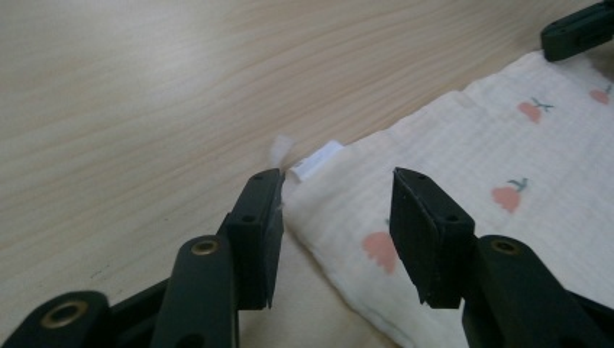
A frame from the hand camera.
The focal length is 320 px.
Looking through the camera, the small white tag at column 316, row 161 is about 0.156 m away.
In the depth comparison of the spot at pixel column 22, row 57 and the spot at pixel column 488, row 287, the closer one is the spot at pixel column 488, row 287.
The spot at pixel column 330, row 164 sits 0.157 m from the camera.
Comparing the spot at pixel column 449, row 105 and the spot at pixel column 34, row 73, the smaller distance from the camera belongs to the spot at pixel column 34, row 73.
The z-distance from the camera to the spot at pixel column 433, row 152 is 0.173 m.
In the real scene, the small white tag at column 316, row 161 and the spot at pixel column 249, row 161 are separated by 0.033 m, point to point.
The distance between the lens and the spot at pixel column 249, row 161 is 0.150 m.
